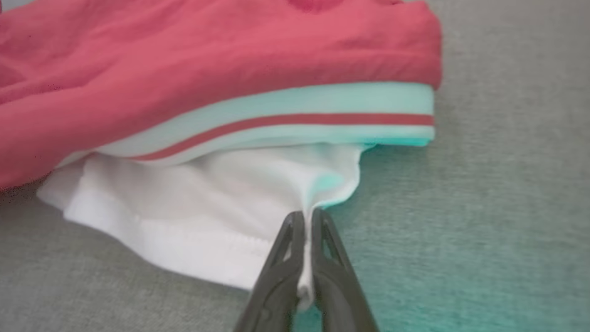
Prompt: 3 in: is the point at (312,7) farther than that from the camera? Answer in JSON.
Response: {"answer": true}

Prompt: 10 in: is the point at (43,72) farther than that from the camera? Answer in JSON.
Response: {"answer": false}

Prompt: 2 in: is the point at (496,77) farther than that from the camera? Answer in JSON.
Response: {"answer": true}

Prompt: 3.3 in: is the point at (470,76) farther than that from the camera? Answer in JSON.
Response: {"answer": true}

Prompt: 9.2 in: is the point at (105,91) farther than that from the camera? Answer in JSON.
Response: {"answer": false}

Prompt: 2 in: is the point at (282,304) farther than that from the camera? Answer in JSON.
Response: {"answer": true}

